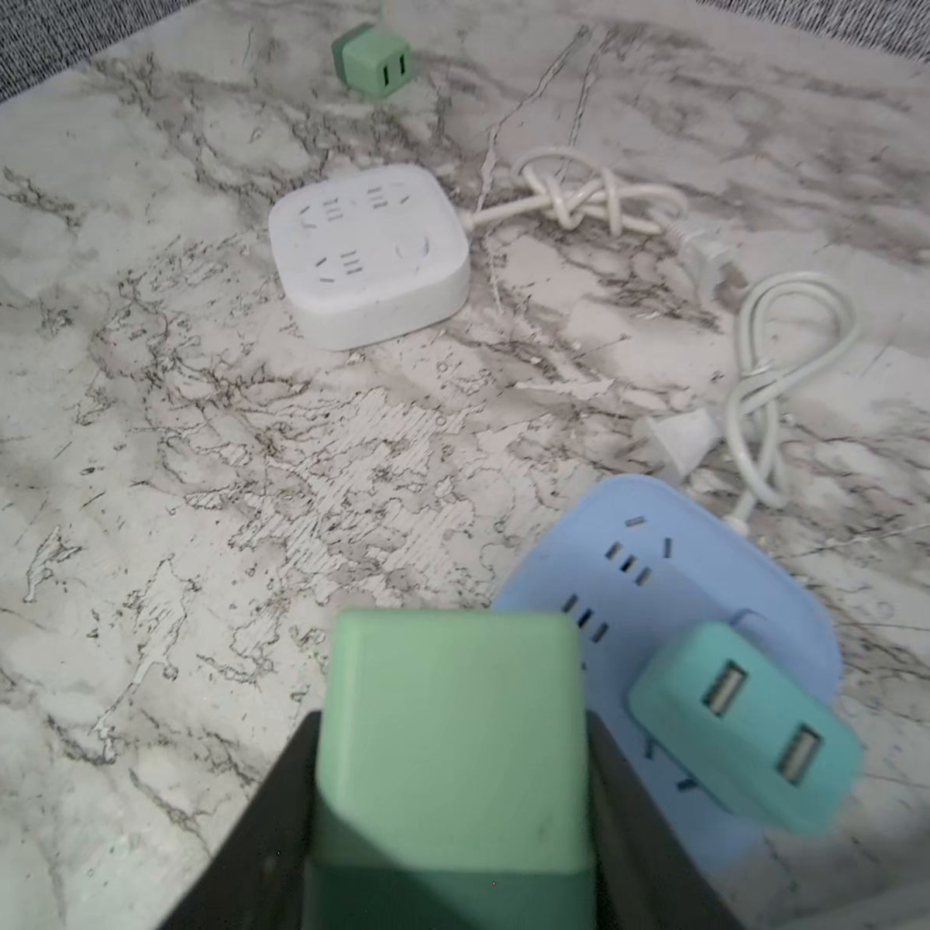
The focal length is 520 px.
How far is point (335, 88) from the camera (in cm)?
43.7
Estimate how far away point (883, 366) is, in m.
0.265
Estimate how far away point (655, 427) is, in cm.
23.5
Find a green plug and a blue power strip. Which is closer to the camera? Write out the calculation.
Green plug: pixel (451, 700), depth ≈ 7.8 cm
Blue power strip: pixel (711, 556), depth ≈ 18.8 cm
Compare the depths: 7.8 < 18.8
Answer: green plug
